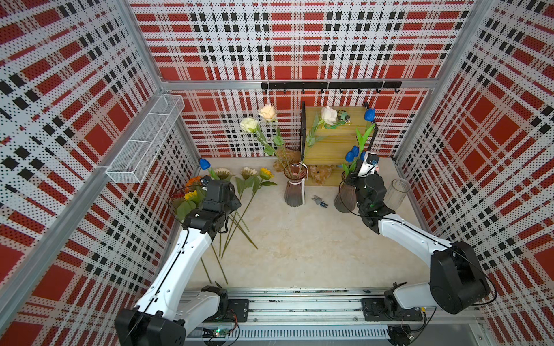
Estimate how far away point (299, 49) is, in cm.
82.5
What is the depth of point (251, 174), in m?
1.100
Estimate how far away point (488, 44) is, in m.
0.710
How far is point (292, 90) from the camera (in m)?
0.965
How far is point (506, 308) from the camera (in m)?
0.661
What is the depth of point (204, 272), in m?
0.844
